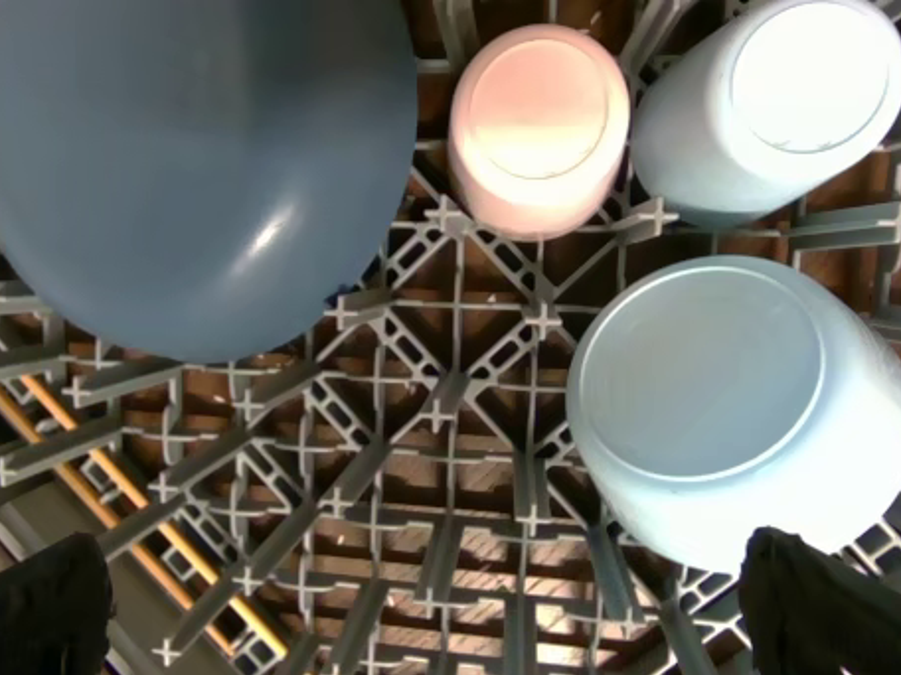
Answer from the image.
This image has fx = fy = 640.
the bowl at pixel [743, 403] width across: 10 centimeters
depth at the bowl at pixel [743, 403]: 20 centimeters
